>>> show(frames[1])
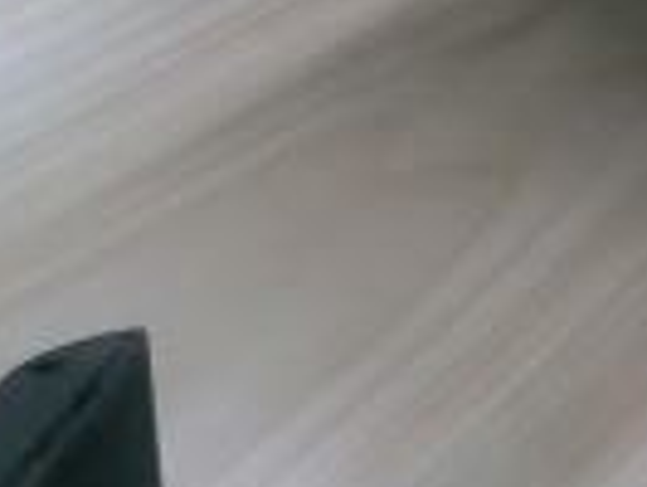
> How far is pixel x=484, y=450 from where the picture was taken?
Its depth is about 14.8 centimetres.
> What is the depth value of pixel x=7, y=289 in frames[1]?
16.0 centimetres from the camera.
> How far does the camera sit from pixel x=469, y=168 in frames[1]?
It's about 18.0 centimetres away.
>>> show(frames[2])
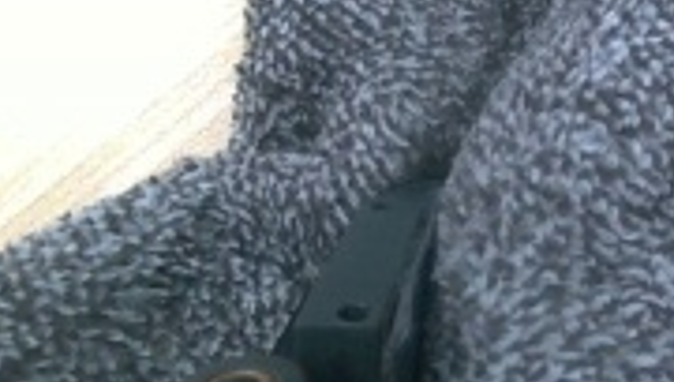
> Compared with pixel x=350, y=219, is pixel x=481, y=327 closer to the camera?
Yep
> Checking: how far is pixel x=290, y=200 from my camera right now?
Pixel x=290, y=200 sits about 10.5 centimetres away.
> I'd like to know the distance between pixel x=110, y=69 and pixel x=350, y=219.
It's about 6.3 centimetres.
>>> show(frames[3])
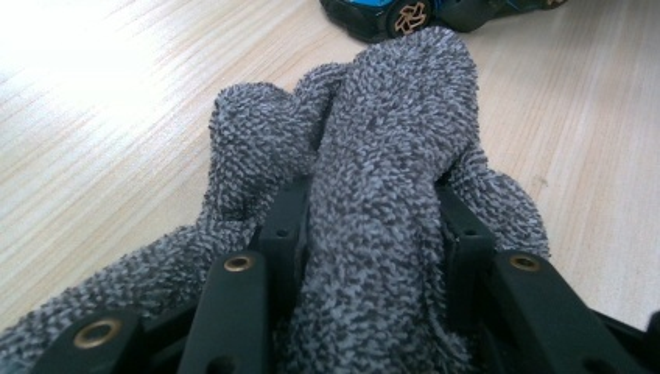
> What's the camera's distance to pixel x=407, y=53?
About 9.8 centimetres.
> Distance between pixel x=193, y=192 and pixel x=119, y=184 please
Approximately 2.9 centimetres.
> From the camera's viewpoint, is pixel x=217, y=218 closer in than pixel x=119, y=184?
Yep
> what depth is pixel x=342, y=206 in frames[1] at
The depth is 17.3 centimetres.
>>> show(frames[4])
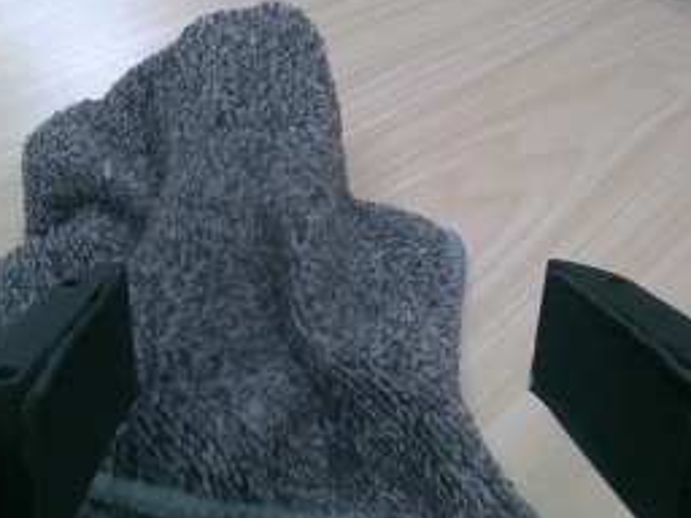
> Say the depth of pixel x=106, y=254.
I'd say 15.4 centimetres.
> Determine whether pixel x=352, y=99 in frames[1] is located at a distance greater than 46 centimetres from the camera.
Nope
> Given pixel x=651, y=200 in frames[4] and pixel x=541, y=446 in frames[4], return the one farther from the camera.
Pixel x=651, y=200 in frames[4] is the farther one.
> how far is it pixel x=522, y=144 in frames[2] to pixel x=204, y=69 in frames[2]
It comes to 7.9 centimetres.
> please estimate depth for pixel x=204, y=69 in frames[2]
14.5 centimetres or so.
